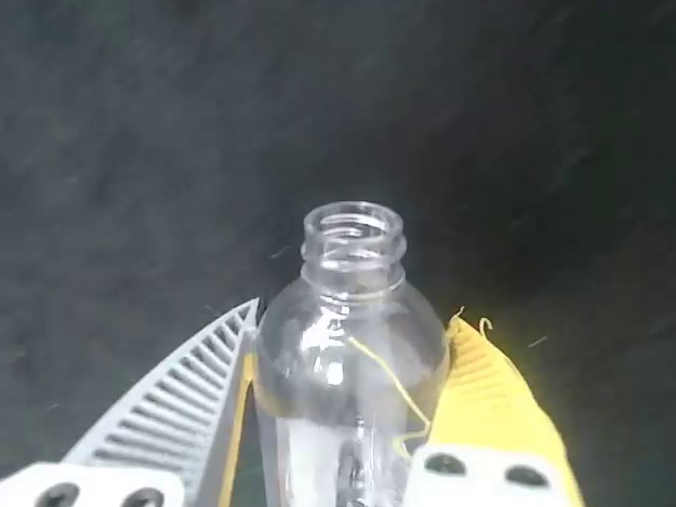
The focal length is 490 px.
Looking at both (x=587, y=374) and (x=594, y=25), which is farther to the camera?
(x=587, y=374)

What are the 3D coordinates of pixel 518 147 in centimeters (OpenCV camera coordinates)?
(4.3, -2.5, 11.9)

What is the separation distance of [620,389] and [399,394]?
0.081 meters

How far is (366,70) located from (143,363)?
0.330 ft

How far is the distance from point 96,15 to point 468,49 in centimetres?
8.2

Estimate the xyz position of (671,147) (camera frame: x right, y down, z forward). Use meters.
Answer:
(0.079, -0.025, 0.119)

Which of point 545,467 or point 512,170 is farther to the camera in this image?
point 512,170

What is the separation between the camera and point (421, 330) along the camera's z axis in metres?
0.113

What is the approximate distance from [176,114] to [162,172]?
1.5 cm

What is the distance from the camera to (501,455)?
8.3 centimetres

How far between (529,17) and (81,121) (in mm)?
104

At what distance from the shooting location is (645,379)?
0.145m

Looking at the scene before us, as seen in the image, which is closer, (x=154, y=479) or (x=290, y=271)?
(x=154, y=479)

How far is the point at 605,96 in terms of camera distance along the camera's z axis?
0.114 metres

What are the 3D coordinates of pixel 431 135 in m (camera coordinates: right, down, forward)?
(0.022, -0.028, 0.117)

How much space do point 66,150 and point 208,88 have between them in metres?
0.038

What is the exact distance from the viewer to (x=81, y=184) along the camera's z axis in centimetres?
12.0

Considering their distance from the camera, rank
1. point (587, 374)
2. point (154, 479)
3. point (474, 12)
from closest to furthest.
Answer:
point (154, 479)
point (474, 12)
point (587, 374)

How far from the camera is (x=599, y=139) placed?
11.8 cm

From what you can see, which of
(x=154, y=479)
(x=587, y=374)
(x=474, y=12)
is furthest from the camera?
(x=587, y=374)

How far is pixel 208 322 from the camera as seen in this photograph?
0.446 ft

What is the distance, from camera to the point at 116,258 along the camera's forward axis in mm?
128

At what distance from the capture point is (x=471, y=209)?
12.4 cm
